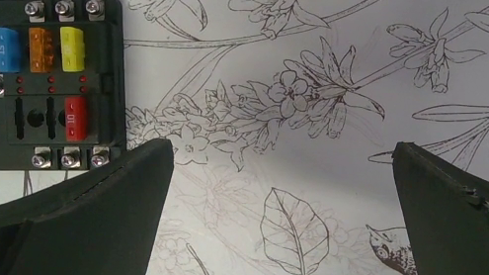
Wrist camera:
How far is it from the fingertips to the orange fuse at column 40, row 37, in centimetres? About 11.3 centimetres.
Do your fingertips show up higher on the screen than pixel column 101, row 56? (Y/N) N.
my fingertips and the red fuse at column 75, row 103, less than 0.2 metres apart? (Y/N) Y.
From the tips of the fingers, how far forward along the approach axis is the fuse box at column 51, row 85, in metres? Around 0.036 metres to go.
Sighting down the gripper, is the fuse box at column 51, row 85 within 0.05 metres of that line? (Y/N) N.
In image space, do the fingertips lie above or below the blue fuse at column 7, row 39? In the frame, the fingertips are below the blue fuse at column 7, row 39.
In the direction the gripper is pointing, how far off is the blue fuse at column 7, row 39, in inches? Approx. 1.8 inches.
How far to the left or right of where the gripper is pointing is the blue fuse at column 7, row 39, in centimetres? Maybe 11.7 centimetres left.
